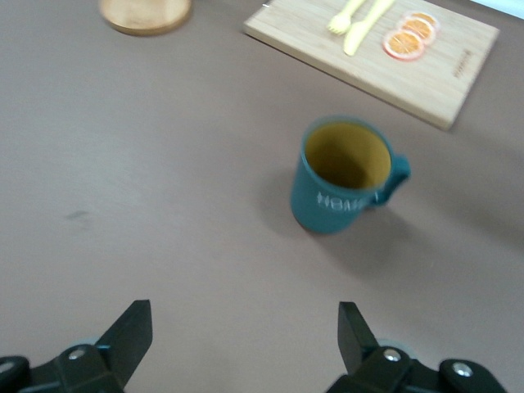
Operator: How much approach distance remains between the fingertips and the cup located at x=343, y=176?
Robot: Roughly 7.4 inches.
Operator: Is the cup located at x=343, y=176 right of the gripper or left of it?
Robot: right
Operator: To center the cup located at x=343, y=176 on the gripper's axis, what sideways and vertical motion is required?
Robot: Right 3.8 inches, up 2.8 inches.
